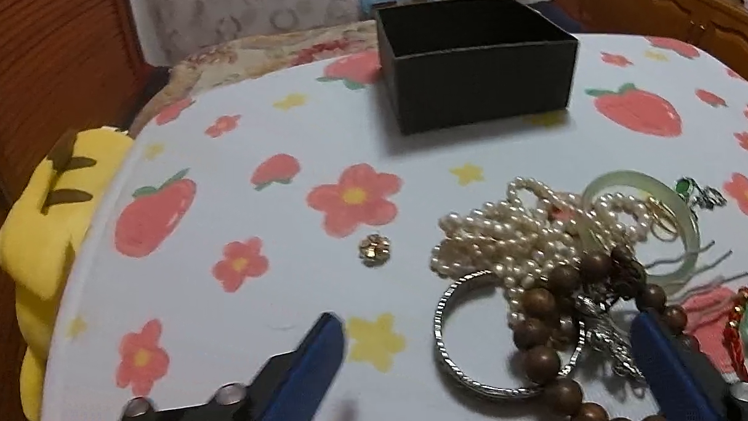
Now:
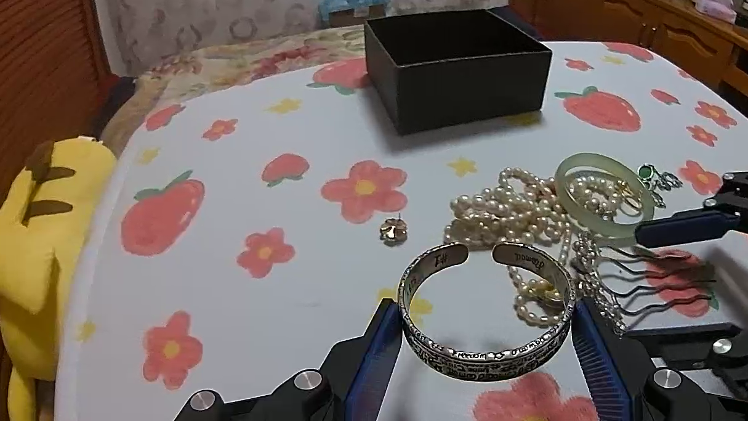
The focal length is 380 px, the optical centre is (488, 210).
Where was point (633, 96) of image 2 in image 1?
[676, 96]
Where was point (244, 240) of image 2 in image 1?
[223, 248]
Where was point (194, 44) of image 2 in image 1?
[234, 34]
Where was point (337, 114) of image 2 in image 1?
[340, 111]
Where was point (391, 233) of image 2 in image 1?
[371, 252]
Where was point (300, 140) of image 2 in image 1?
[297, 140]
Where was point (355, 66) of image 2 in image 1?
[370, 59]
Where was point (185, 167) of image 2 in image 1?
[183, 165]
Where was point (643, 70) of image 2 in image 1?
[688, 68]
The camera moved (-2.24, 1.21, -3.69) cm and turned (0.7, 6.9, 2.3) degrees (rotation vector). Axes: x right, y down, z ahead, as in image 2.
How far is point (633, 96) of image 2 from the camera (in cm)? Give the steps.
In image 1: (676, 96)
Lens distortion: too large to triangulate
Depth ≈ 37.3 cm
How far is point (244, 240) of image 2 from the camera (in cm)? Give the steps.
In image 1: (223, 248)
Lens distortion: too large to triangulate
Depth ≈ 19.1 cm
